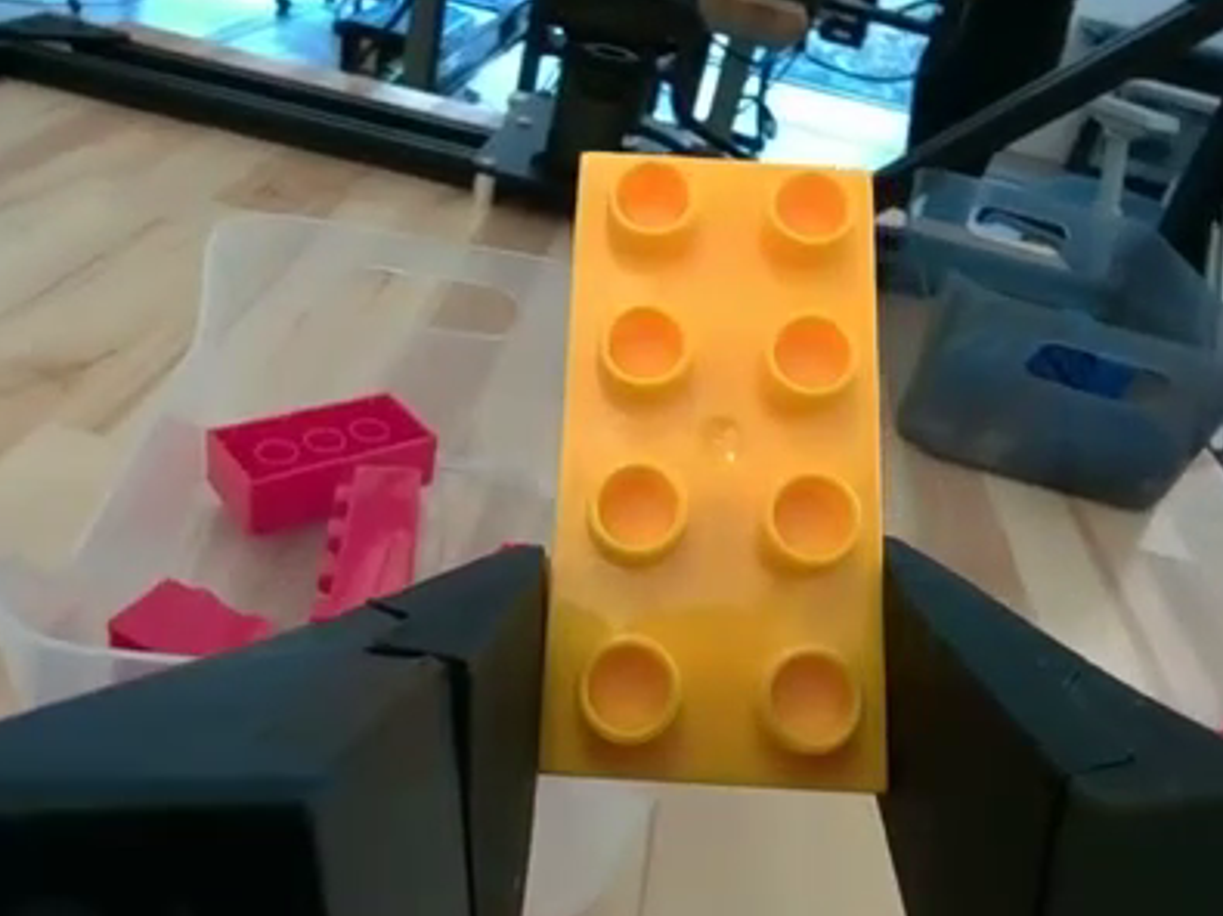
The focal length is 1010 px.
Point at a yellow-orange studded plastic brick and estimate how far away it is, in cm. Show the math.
Position in the image: (716, 614)
Edge pixels: (712, 780), (746, 165)
Apparent span = √((746 - 712)² + (780 - 165)²) = 616 px
Real span ≈ 6.2 cm
Depth = focal length × real span / apparent span = 1010 × 6.2 / 616 = 10.2 cm
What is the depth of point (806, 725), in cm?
9.0
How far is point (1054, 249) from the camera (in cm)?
58.8
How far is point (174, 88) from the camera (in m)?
0.618
